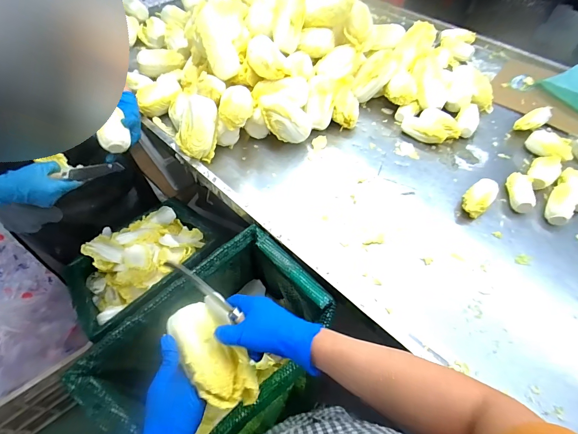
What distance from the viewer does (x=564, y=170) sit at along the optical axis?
75.6 centimetres

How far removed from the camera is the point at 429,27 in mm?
937

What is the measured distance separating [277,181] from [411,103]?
1.486 ft

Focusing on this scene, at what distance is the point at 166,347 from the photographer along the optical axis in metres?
0.424

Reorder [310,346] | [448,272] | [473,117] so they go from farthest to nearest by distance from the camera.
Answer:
[473,117]
[448,272]
[310,346]

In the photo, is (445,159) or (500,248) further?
(445,159)

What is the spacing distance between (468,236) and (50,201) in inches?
34.18

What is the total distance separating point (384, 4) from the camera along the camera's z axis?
1368 millimetres

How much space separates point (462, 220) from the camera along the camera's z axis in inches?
27.99

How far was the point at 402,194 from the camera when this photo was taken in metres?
0.739

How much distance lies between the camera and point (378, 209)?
0.704 metres

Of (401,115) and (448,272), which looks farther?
(401,115)

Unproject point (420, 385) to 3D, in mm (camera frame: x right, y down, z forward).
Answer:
(133, 171, 323)

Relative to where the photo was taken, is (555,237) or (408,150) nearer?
(555,237)

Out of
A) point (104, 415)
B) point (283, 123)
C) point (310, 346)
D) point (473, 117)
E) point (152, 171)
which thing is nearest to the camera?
point (310, 346)

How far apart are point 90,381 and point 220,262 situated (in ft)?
0.885

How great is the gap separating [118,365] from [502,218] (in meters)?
0.815

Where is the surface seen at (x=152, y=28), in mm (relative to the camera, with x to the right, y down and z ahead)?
(-466, -642, 1087)

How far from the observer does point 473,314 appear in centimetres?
57.1

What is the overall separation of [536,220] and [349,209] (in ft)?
1.354

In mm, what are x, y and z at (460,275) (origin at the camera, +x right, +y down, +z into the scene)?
(335, 114, 623)

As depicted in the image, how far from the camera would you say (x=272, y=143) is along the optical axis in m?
0.839

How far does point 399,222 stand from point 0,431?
1.365 m
